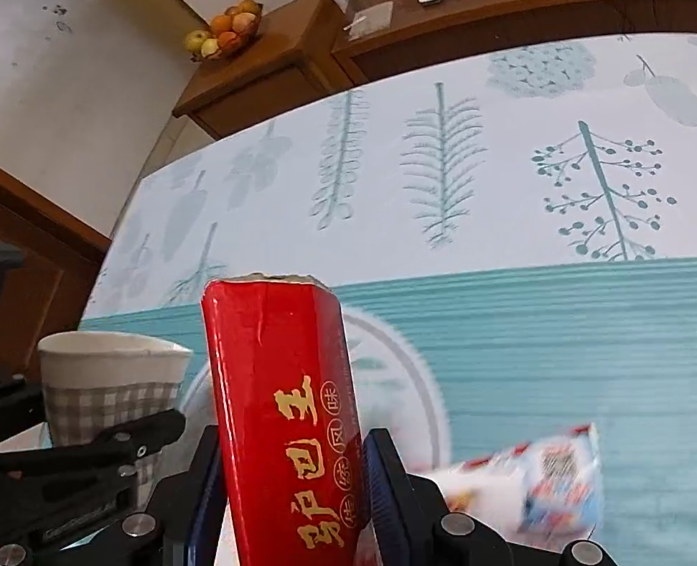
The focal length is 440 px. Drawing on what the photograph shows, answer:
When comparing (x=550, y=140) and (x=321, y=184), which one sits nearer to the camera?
(x=550, y=140)

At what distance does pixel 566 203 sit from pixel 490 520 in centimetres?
17.7

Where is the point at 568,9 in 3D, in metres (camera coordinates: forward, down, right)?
(0.873, -0.718, 0.592)

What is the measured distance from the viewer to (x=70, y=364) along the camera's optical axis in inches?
6.61

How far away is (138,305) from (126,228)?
0.168 metres

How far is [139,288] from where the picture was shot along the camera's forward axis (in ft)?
1.366

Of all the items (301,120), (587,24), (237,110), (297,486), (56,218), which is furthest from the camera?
(56,218)

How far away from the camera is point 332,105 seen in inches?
15.75

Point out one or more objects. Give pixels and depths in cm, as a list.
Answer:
- wooden sideboard [563, 1]: 85.8 cm
- fruit bowl [233, 26]: 114.7 cm
- red carton [298, 460]: 8.5 cm
- wrapper [535, 481]: 14.3 cm

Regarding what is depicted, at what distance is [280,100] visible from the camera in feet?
3.934

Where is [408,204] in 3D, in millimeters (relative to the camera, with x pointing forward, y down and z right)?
(289, -52, 41)

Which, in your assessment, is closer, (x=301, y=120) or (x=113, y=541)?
(x=113, y=541)

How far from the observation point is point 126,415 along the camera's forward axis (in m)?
0.189

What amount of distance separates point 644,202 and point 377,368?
183mm

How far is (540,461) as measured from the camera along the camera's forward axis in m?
0.147

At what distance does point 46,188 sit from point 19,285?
1.707ft

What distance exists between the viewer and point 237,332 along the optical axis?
91 millimetres

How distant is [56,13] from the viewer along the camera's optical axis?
5.883 ft
